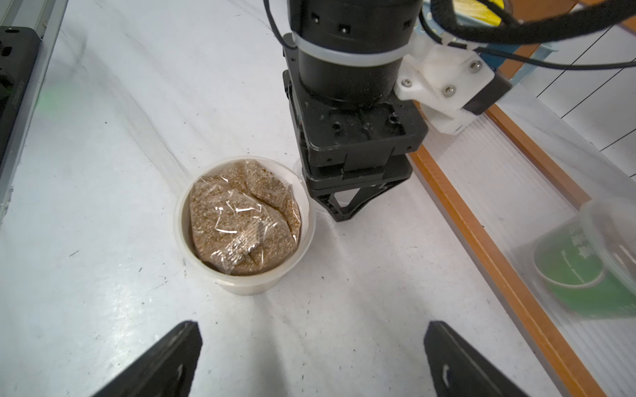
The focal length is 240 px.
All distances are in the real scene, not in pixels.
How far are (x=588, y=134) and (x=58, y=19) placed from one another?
0.81 meters

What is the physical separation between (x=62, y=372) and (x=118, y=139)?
0.17 metres

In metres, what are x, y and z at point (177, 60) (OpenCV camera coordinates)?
(-0.173, -0.158, 0.289)

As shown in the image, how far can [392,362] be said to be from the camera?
0.532 ft

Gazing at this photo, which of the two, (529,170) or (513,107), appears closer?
(529,170)

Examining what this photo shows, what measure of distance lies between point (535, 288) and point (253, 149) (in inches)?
10.95

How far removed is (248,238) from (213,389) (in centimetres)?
8.9

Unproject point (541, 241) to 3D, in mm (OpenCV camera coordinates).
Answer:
(189, 34, 205)

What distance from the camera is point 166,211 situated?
0.605ft

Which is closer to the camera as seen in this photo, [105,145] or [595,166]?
[105,145]

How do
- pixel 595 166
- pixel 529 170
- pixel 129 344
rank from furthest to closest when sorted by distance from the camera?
pixel 595 166 > pixel 529 170 > pixel 129 344

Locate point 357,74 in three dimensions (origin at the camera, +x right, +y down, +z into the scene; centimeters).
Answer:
(1.8, -5.2, 10.6)

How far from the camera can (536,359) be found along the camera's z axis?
186 mm

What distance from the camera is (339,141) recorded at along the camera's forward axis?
109 mm

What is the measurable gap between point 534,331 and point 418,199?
0.421ft

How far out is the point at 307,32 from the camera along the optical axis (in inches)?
4.07

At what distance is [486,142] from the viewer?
318 millimetres

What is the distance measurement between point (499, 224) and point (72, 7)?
0.57 m

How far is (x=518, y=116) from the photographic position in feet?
1.32

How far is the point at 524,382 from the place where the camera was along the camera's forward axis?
0.17 metres

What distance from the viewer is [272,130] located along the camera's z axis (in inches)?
10.19

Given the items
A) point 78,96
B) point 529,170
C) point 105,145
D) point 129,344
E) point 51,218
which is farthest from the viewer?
point 529,170

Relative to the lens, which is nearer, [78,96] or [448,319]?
[448,319]
